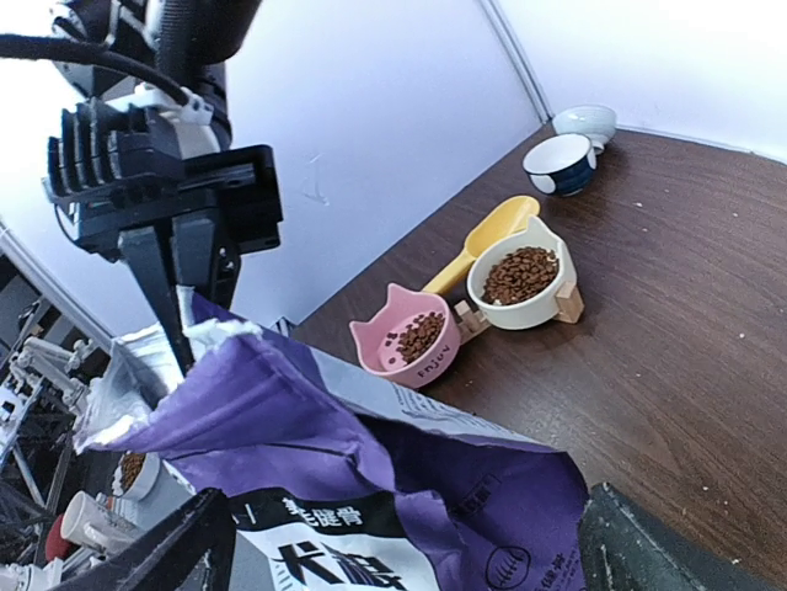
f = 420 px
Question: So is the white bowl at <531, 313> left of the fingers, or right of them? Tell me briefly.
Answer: Easy: right.

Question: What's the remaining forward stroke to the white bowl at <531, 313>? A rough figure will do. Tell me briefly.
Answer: About 13 inches.

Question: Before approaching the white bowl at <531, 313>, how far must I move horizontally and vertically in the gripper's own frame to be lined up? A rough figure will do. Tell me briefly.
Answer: You'd move 5 inches to the right and 4 inches down.

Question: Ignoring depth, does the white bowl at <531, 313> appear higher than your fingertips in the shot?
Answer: Yes.

